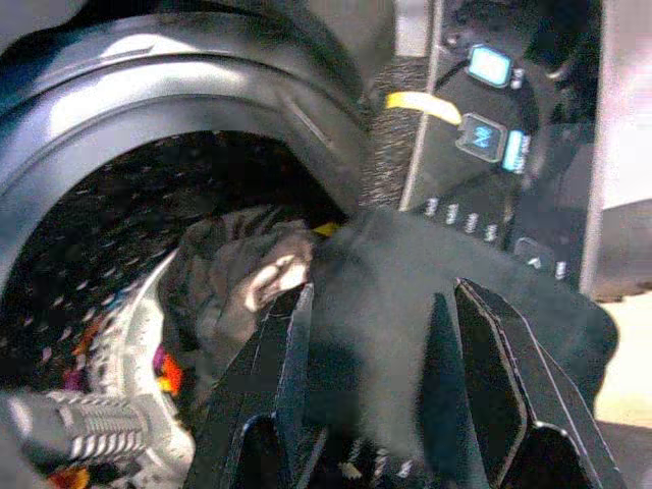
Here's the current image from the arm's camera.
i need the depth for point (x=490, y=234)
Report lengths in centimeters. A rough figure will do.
Depth: 15 centimeters.

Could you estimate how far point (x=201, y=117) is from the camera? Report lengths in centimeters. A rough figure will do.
Depth: 37 centimeters.

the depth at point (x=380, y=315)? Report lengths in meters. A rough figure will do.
Around 0.12 meters.

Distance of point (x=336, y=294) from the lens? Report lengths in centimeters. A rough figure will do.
It's 13 centimeters away.

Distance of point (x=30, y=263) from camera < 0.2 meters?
no

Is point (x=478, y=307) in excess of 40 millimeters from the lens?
yes

